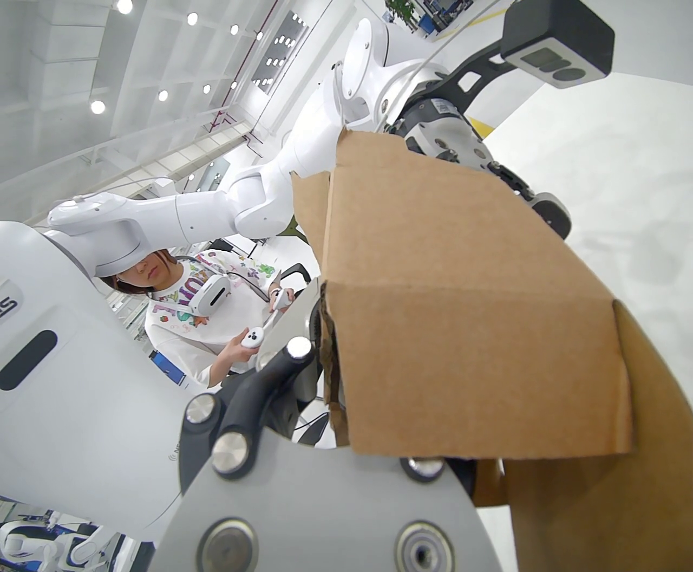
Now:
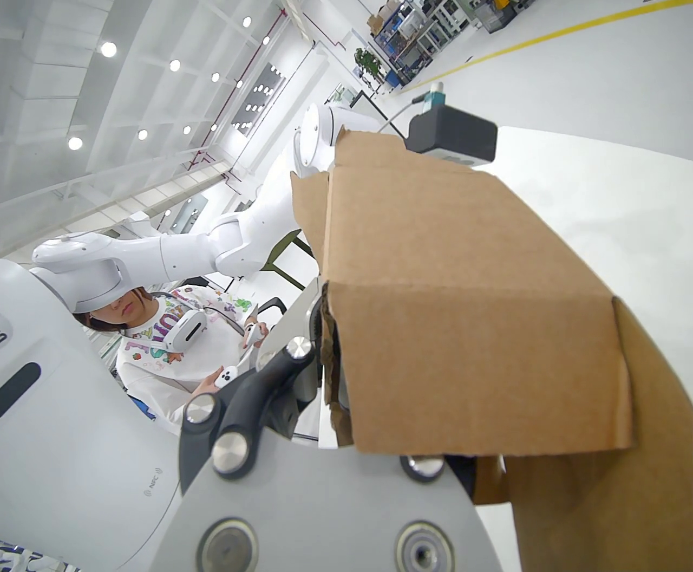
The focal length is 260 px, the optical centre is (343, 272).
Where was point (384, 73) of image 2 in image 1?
[418, 18]
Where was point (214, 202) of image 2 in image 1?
[235, 166]
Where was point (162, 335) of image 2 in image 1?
[188, 298]
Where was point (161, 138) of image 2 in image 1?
[181, 98]
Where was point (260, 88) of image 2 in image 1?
[281, 39]
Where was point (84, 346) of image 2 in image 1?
[103, 313]
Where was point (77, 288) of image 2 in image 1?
[95, 251]
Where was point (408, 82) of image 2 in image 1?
[444, 27]
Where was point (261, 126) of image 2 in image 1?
[283, 82]
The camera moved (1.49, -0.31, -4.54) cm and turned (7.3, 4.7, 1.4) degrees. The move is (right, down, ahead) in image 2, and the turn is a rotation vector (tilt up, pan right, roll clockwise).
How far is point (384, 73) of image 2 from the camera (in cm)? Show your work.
Match in image 1: (418, 18)
Lens distortion: too large to triangulate
Depth by eye ≈ 367.6 cm
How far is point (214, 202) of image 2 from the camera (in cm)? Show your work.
Match in image 1: (235, 166)
Lens distortion: small
Corrected for the turn = (235, 166) rotated by (-7.3, -4.7, -1.4) degrees = (212, 203)
Shift in x = 212 - 214 = -2 px, too small to triangulate
Depth by eye ≈ 573.5 cm
